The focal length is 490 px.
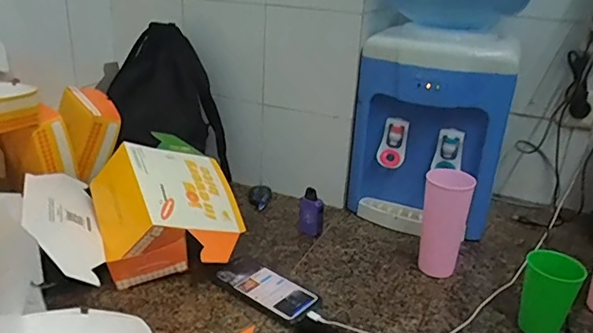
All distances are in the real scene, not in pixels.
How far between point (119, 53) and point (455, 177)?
77.1 cm

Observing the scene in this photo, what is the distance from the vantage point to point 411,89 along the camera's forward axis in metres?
0.854

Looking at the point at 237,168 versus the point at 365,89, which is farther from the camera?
the point at 237,168

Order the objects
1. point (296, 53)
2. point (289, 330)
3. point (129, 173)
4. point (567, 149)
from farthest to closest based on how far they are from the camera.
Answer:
point (567, 149) → point (296, 53) → point (129, 173) → point (289, 330)

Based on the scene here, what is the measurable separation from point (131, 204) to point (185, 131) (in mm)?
282

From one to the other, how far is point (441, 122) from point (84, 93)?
667mm

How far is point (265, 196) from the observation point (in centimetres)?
103.4

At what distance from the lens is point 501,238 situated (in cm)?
93.5

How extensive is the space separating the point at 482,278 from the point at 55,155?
2.487 feet

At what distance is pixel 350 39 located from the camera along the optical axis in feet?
2.979

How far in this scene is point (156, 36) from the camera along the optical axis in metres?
0.982

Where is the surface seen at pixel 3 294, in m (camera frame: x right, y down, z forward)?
(-0.298, 0.130, 0.500)

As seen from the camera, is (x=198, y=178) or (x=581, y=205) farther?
(x=581, y=205)

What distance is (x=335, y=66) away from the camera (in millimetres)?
933

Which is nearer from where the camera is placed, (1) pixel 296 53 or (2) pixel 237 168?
(1) pixel 296 53

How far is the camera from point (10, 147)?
2.819 feet

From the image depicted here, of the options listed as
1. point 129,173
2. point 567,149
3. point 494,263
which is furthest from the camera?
point 567,149

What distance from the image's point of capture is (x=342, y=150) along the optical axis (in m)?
0.984

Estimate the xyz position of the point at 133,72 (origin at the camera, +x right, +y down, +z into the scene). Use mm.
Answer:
(-331, -192, 1002)

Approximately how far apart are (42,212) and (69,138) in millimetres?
202

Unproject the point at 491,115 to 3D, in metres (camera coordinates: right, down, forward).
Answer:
(0.332, -0.086, 0.837)

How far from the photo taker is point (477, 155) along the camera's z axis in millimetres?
899

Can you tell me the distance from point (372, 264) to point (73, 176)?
0.556 m
